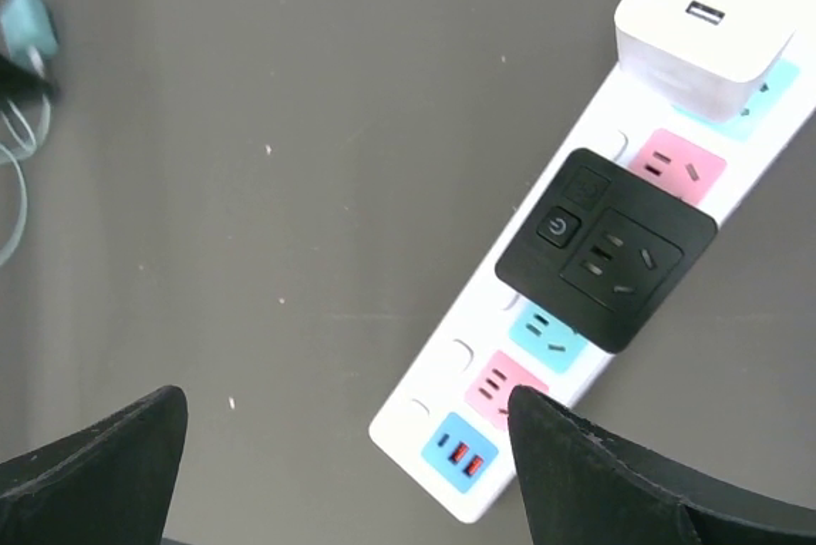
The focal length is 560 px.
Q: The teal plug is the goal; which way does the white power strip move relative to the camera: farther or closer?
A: Farther
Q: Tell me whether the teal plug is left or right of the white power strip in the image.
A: Left
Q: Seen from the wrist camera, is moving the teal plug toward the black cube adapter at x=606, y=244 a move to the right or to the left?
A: Right
